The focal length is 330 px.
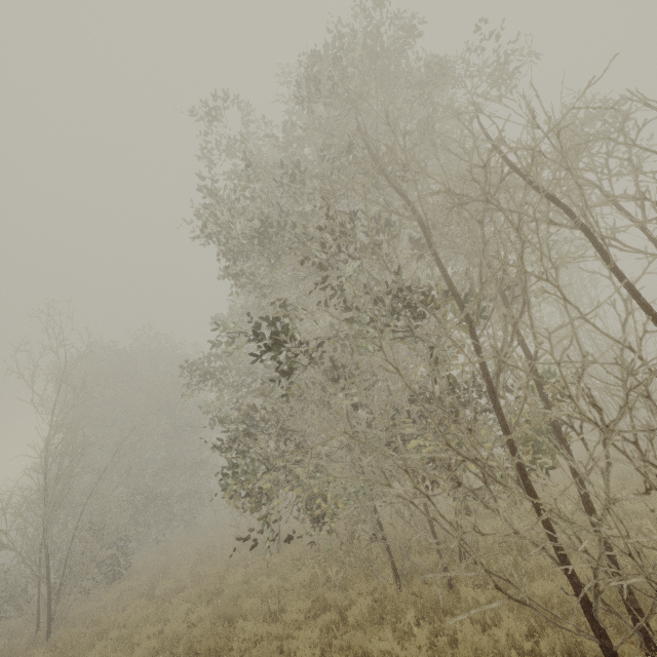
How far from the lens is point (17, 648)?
9.97 metres

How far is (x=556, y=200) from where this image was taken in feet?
12.9

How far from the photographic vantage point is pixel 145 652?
7227mm

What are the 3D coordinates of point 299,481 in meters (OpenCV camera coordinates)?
(-0.87, 4.54, 9.72)

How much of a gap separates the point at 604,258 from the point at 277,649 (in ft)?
28.1

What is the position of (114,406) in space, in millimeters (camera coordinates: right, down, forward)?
(-15464, 5600, 23734)

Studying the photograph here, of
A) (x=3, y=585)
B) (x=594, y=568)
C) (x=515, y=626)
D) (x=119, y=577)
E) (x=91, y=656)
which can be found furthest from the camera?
(x=119, y=577)

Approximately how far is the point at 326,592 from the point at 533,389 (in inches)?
278

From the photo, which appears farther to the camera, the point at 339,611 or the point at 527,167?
the point at 339,611

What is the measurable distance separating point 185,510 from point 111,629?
15892 millimetres

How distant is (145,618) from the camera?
961cm

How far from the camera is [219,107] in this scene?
939 cm

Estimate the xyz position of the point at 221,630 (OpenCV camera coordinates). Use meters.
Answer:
(-2.30, 6.49, 7.05)

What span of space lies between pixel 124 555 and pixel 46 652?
730 cm

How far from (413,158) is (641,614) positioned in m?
6.43

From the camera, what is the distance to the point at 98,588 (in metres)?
14.4

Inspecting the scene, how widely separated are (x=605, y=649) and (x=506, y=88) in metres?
10.7

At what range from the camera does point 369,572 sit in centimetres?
857

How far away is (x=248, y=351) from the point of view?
1712cm

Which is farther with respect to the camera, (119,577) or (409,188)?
(119,577)

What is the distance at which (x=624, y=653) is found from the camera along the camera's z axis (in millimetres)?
4078

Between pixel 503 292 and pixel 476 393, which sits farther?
pixel 476 393

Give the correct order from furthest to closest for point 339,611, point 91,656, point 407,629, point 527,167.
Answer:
point 91,656 → point 339,611 → point 407,629 → point 527,167
